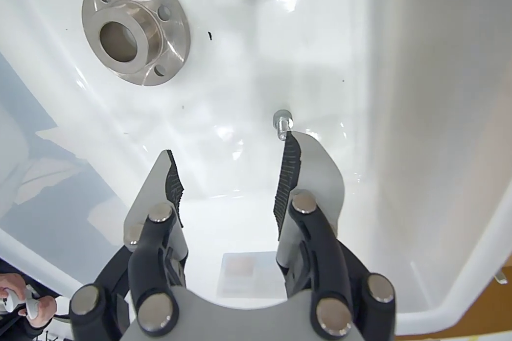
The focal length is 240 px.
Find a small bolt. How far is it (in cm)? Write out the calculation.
Location: (281, 122)
Edge pixels: (283, 109), (283, 141)
Size in the image = 141 - 109 = 32 px
Physical size ~ 2.2 cm
Distance from the camera = focal length * physical size / size in the image = 240 * 2.2 / 32 = 16.5 cm
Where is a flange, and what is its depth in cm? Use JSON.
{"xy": [136, 34], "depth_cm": 10.5}
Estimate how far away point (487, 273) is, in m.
0.07
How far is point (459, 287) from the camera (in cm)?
8.6
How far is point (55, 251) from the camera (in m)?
0.12
